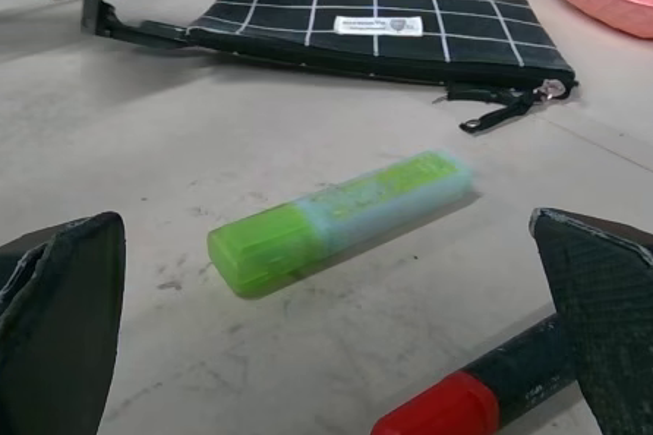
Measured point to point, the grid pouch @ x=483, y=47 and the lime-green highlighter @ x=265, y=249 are twenty centimetres apart.
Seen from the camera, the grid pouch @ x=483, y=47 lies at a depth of thirty-three centimetres.
